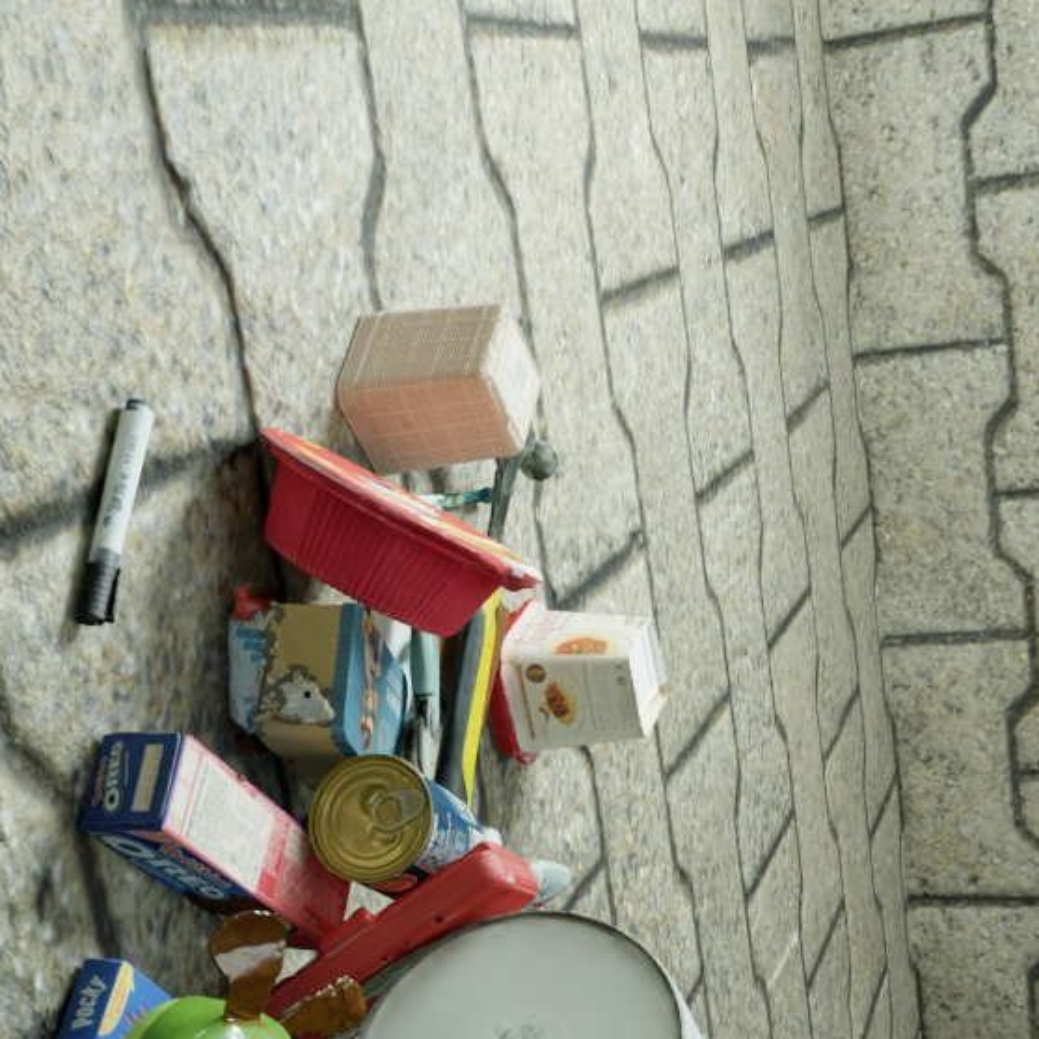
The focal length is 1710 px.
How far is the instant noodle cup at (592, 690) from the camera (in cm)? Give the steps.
Endpoints: (498, 678), (665, 678)
True size ≈ 13.5 cm
Size in the image = 665 - 498 = 167 px
Depth = focal length · true size / size in the image = 1710 · 13.5 / 167 = 138.2 cm
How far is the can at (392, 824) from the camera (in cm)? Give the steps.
Endpoints: (310, 839), (501, 839)
True size ≈ 11.4 cm
Size in the image = 501 - 310 = 191 px
Depth = focal length · true size / size in the image = 1710 · 11.4 / 191 = 102.1 cm
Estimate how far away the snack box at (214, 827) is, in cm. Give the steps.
Endpoints: (96, 746), (347, 914)
True size ≈ 16.9 cm
Size in the image = √((347 - 96)² + (914 - 746)²) = 302 px
Depth = focal length · true size / size in the image = 1710 · 16.9 / 302 = 95.7 cm
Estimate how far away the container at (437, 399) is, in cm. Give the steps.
Endpoints: (336, 389), (539, 389)
True size ≈ 14.1 cm
Size in the image = 539 - 336 = 203 px
Depth = focal length · true size / size in the image = 1710 · 14.1 / 203 = 118.8 cm
